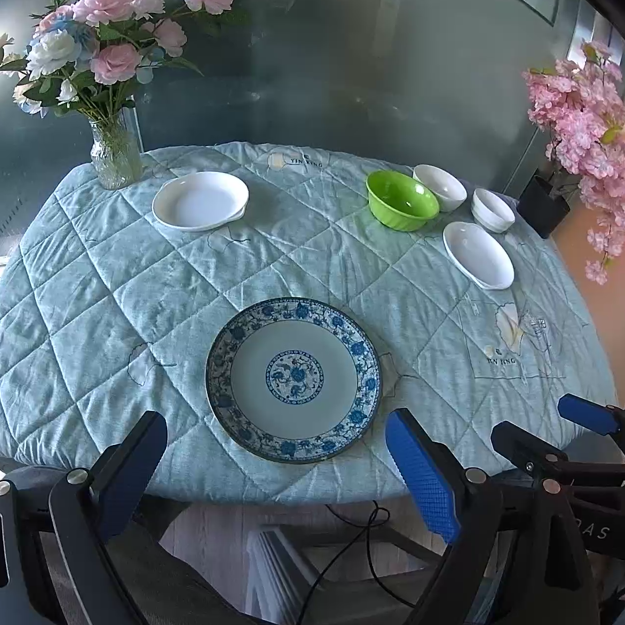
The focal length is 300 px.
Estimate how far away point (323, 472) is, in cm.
26.5
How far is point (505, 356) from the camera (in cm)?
33.5
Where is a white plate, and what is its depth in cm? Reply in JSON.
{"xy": [206, 200], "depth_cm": 44.3}
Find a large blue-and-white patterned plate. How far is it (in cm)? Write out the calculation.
Pixel: (291, 369)
Opposite edges: (205, 380), (380, 380)
Size in pixels = 380 - 205 = 175 px
Actual size ≈ 17.8 cm
Depth = focal length × actual size / size in pixels = 300 × 17.8 / 175 = 30.5 cm
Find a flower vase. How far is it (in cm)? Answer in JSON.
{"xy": [116, 158], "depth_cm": 42.9}
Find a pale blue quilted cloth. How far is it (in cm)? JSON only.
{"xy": [105, 313], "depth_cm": 33.3}
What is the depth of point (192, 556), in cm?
58.5
